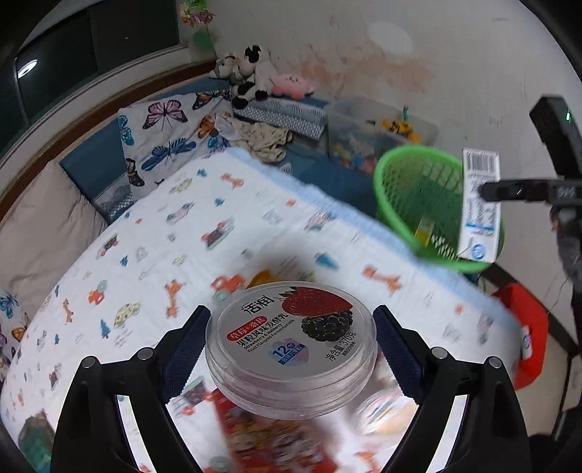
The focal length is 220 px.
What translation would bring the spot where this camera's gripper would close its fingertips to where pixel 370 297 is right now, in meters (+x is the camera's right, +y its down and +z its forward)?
(0.092, 0.022, 0.111)

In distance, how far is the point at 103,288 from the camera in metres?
0.244

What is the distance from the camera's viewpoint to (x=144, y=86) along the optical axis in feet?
2.705

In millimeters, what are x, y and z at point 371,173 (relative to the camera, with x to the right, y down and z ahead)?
(313, -286, 795)

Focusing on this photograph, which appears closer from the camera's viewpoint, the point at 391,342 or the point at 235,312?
the point at 391,342

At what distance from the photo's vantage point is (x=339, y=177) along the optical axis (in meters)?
0.840

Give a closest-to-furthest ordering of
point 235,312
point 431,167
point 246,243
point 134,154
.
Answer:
point 235,312
point 246,243
point 431,167
point 134,154

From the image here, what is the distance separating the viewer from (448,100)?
1.903 feet

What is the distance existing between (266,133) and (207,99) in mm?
366

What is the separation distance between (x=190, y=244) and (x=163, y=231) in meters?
0.062

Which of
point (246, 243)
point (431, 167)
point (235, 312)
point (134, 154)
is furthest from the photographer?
point (134, 154)

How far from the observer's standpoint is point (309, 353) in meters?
0.089

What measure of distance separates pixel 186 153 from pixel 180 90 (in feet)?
1.359

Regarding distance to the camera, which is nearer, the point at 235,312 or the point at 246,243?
the point at 235,312

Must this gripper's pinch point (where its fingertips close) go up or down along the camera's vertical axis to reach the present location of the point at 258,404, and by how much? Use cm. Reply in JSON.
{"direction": "down", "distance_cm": 3.3}

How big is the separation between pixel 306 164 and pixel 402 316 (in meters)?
0.796

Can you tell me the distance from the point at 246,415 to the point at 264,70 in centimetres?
128.5

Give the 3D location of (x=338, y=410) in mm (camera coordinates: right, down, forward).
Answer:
(46, 157, 171)

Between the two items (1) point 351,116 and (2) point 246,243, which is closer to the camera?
(2) point 246,243

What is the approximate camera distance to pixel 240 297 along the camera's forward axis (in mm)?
126

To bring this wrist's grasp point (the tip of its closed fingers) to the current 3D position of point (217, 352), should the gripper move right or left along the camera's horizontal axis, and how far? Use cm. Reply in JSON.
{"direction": "left", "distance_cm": 3.2}

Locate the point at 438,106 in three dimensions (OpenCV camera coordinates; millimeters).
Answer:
(609, -577, 629)

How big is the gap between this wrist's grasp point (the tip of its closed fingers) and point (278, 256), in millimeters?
148

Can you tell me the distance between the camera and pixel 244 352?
0.088 meters

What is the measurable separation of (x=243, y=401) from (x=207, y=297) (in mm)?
180

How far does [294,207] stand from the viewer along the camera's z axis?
32.6cm

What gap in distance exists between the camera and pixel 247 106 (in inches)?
39.55
